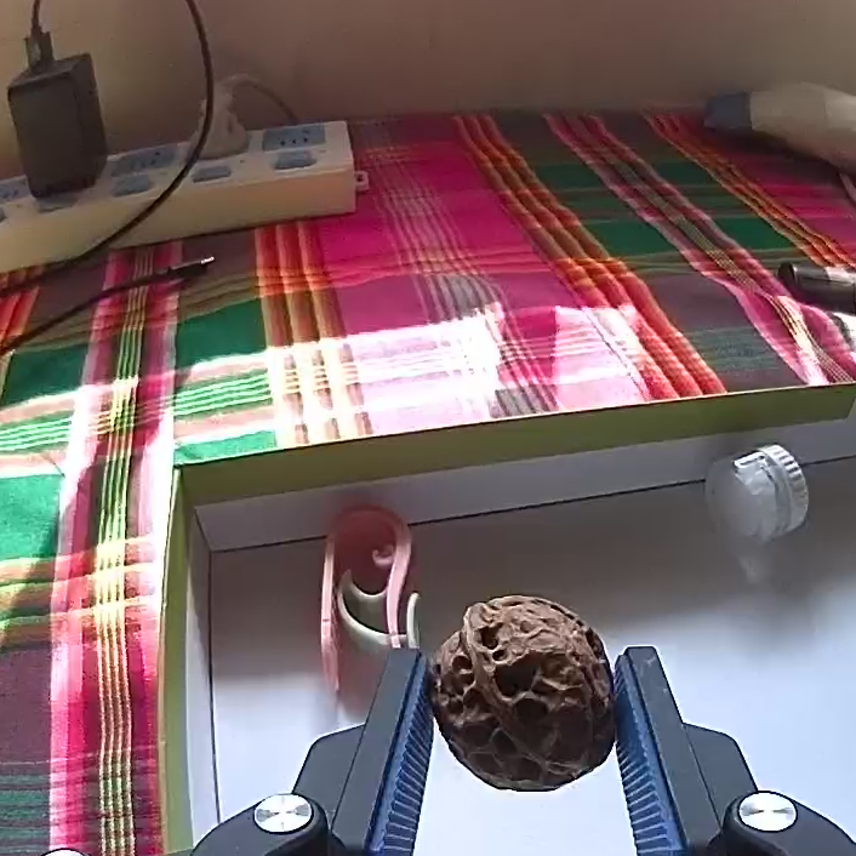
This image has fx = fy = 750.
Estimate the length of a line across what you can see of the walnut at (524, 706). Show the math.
Physical size ≈ 3.1 cm
Endpoints: (504, 595), (540, 792)
Size in the image = √((540 - 504)² + (792 - 595)²) = 200 px
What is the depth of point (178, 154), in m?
0.336
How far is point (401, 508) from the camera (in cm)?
20.2
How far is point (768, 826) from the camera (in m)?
0.074
